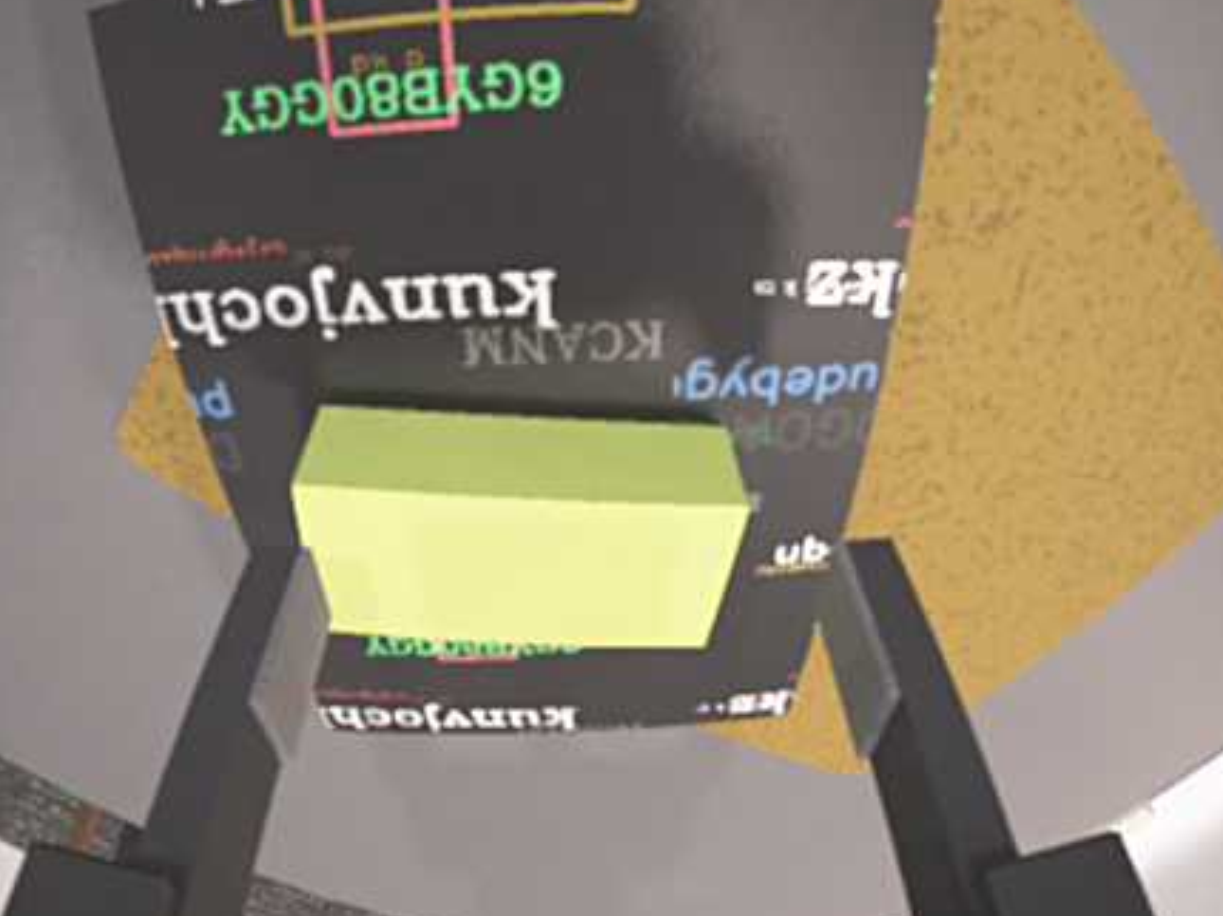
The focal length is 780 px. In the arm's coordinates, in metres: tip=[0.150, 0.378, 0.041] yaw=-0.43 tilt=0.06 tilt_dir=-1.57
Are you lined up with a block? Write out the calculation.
Block: at (519, 527)
Where the gripper would land: (565, 394)
Gap right in the image ≈ -0.009 m
Gap up in the image ≈ -0.012 m
Image right, in the arm's axes = (cos(yaw), sin(yaw)) = (cos(-0.43), sin(-0.43)) = (0.909, -0.417)
Image up, in the arm's axes = (-sin(yaw), cos(yaw)) = (0.417, 0.909)
Move = gap right · image right + gap up · image up = -0.009 · (0.909, -0.417) + (-0.012) · (0.417, 0.909) = (-0.013, -0.007) m
Goal = tip + move = (0.150, 0.378) + (-0.013, -0.007) = (0.137, 0.371) m
Length of the move = √((-0.013)² + (-0.007)²) = 0.015 m
Lined up (within 0.02 m)? 0.015 < 0.02, so yes
